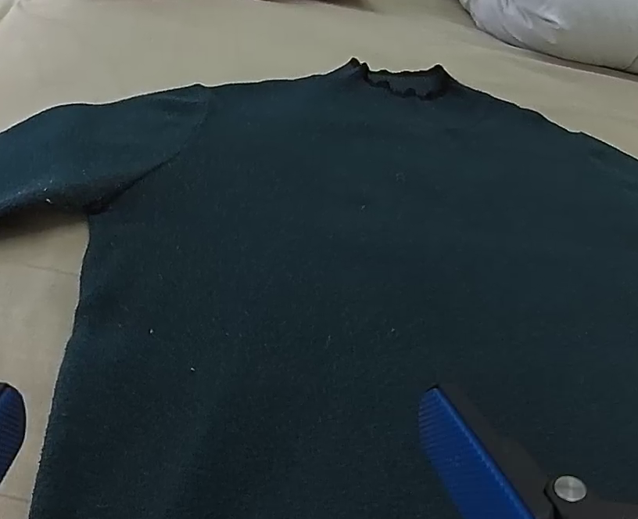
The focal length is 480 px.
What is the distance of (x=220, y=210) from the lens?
27.1 centimetres

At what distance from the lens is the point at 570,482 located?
0.08 metres

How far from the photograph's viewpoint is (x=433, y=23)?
0.59 metres

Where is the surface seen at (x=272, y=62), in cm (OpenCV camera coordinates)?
(-3.9, -18.5, 42.3)

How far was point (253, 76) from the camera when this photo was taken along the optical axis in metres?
0.40

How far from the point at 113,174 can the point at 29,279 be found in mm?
89

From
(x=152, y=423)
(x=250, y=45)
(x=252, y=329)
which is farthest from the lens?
(x=250, y=45)

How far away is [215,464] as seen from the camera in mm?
171

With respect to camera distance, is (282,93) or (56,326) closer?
(56,326)

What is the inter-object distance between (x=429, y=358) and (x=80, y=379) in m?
0.16

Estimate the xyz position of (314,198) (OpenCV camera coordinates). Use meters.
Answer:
(-0.002, -0.037, 0.291)

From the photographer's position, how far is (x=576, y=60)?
1.836 feet

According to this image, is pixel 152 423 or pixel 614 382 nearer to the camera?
pixel 152 423

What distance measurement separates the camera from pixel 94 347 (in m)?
0.20

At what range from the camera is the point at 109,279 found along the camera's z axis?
0.734 feet

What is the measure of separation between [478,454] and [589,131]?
456 mm

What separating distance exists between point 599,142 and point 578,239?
17.7 centimetres

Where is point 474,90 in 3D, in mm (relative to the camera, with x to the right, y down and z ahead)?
(155, -158, 426)

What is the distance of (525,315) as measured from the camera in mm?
248

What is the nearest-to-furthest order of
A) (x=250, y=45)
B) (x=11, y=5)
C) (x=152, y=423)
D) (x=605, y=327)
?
1. (x=152, y=423)
2. (x=605, y=327)
3. (x=250, y=45)
4. (x=11, y=5)

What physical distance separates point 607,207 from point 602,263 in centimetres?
7.5

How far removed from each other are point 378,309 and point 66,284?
159 millimetres
